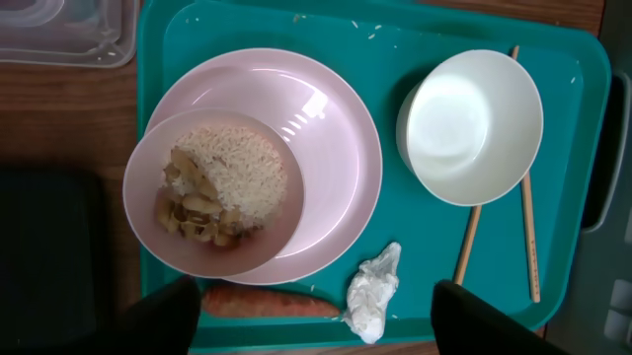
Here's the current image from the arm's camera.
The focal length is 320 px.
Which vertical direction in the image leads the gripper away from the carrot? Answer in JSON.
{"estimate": "up"}
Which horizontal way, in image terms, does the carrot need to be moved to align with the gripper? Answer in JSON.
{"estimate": "right"}
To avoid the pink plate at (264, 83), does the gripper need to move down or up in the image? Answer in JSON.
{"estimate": "down"}
